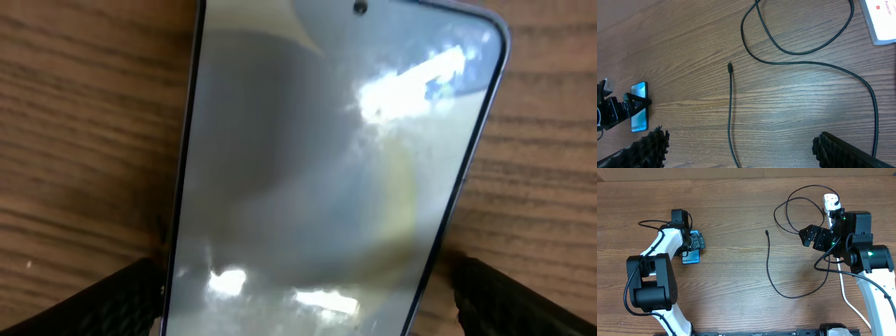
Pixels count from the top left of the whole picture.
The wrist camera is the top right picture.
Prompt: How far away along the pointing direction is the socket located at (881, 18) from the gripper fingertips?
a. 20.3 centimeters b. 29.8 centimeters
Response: a. 20.3 centimeters

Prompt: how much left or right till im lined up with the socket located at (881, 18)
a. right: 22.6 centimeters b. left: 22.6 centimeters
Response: a. right: 22.6 centimeters

